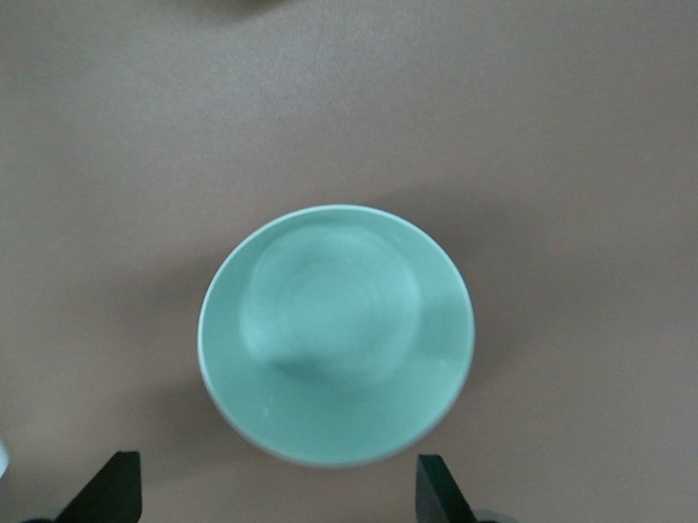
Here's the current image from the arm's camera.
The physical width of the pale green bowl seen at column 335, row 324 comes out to 0.124 m.
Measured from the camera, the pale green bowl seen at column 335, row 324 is 0.242 m away.
